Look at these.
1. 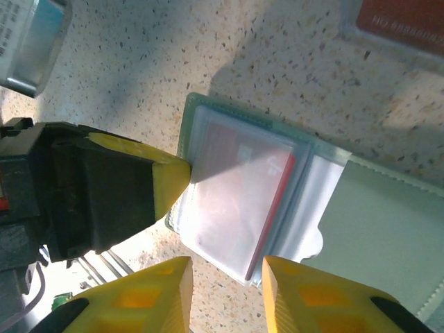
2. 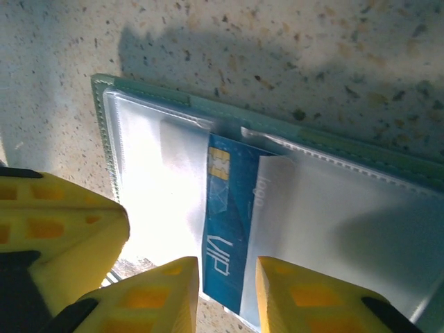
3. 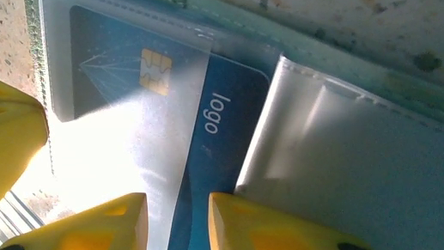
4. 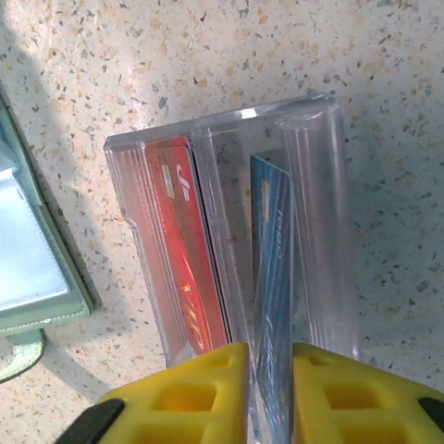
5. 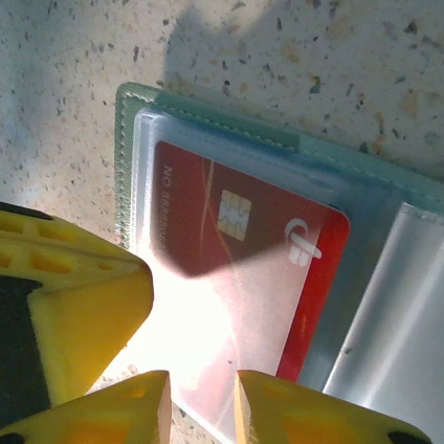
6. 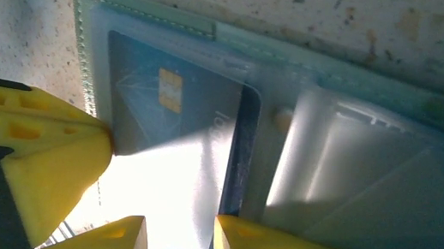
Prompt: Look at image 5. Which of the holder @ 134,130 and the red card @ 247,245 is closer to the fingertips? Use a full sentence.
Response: Checking the red card @ 247,245 against the holder @ 134,130, the one nearer my gripper is the red card.

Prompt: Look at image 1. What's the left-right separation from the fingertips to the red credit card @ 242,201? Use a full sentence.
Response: To be in line with the red credit card @ 242,201, the fingertips should slide 0.010 m to the right.

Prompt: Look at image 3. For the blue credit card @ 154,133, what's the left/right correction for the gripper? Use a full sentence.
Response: The arm's lateral step to align the jaws with the blue credit card @ 154,133 is 0.006 m to the left.

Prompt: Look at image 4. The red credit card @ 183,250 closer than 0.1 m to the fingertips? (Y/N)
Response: Y

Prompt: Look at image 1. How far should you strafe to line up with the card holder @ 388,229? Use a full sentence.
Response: The left/right displacement of the card holder @ 388,229 relative to the tool tip is 0.074 m to the right.

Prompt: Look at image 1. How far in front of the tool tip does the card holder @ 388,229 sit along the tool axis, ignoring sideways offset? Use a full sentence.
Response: Ignoring sideways offset, the card holder @ 388,229 is ahead of the fingertips along the tool axis by 0.030 m.

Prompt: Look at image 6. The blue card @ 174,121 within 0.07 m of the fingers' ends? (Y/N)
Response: Y

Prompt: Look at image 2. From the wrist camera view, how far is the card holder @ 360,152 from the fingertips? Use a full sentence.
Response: Distance from the claw tips to the card holder @ 360,152 is estimated at 0.057 m.

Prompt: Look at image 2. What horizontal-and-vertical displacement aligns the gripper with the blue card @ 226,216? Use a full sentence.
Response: Lining the jaws up with the blue card @ 226,216 requires a translation of 0.000 m to the left and 0.010 m up.

